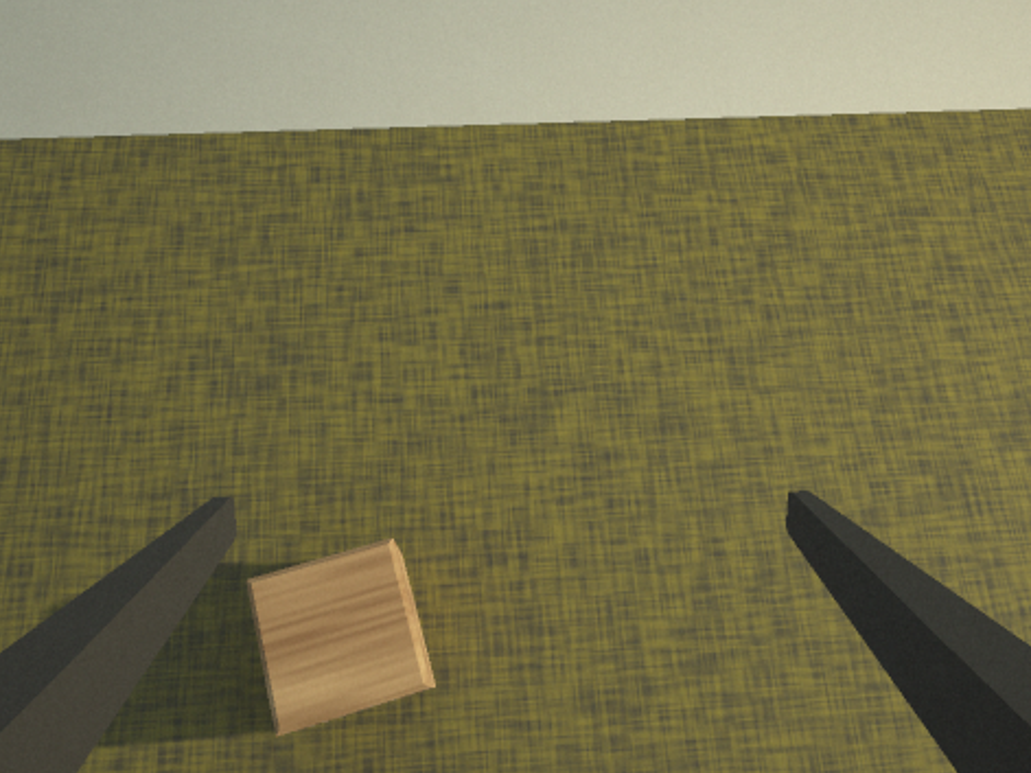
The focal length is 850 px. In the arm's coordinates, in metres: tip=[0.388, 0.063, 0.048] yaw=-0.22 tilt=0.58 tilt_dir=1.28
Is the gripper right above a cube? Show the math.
Cube: pixel (338, 636)
Going straight down, the gripper lands at: (492, 587)
Gap right in the picture ≈ -0.039 m
Gap up in the picture ≈ -0.015 m
Picture right, in the arm's axes = (cos(yaw), sin(yaw)) = (cos(-0.22), sin(-0.22)) = (0.976, -0.218)
Picture up, in the arm's axes = (-sin(yaw), cos(yaw)) = (0.218, 0.976)
Move = gap right × picture right + gap up × picture up = -0.039 × (0.976, -0.218) + (-0.015) × (0.218, 0.976) = (-0.041, -0.006) m
New position = tip + move = (0.388, 0.063) + (-0.041, -0.006) = (0.347, 0.057) m
Length of the move = √((-0.041)² + (-0.006)²) = 0.041 m
Lined up (within 0.02 m)? 0.041 ≥ 0.02, so no
